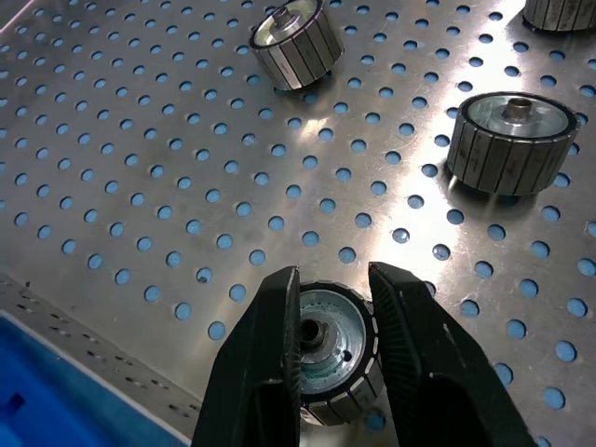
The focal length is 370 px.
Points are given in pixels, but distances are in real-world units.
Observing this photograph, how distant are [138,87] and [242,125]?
78mm

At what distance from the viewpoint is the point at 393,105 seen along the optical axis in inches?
7.03

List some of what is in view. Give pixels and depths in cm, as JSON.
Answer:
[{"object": "metal roller", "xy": [328, 348], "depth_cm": 9.8}]

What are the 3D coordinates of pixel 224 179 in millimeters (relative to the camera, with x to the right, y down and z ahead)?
(-36, -23, 179)

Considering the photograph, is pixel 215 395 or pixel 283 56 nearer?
pixel 215 395

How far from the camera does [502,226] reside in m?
0.145

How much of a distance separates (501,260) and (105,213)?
0.598ft

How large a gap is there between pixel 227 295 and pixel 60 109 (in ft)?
0.547

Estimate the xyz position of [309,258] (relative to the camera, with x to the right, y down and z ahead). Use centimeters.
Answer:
(0.4, 1.4, 15.6)

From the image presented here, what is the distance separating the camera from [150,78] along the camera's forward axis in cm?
21.7

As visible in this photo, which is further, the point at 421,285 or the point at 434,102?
the point at 434,102

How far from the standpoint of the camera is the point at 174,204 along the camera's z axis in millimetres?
179

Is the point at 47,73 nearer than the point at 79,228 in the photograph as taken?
No

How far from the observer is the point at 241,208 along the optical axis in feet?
0.563

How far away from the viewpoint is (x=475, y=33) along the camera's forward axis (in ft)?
0.610

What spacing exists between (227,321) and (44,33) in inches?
9.98

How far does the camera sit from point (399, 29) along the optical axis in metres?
0.195

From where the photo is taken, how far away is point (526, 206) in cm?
14.7
